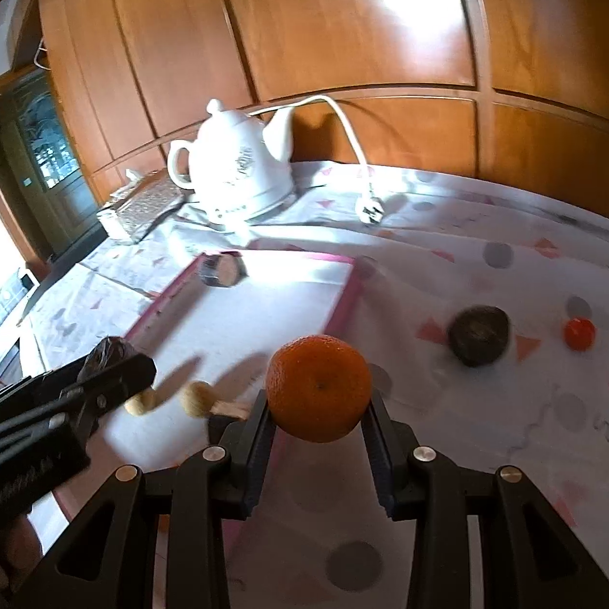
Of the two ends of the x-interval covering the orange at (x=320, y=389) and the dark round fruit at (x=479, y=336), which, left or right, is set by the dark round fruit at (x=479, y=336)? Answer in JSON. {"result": "right"}
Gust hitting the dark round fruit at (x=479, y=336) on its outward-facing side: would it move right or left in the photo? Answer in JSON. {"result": "left"}
